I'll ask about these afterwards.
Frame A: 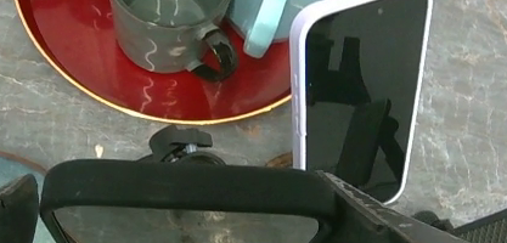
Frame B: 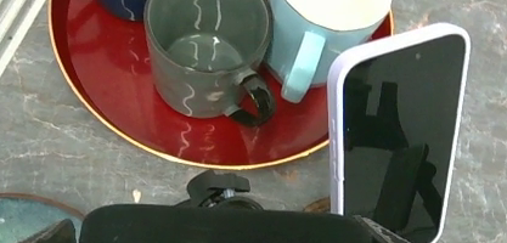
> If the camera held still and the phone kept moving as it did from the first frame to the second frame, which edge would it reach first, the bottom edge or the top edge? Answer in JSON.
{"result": "the bottom edge"}
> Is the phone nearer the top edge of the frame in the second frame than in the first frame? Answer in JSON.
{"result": "no"}
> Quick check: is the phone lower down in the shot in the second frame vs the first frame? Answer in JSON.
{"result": "yes"}
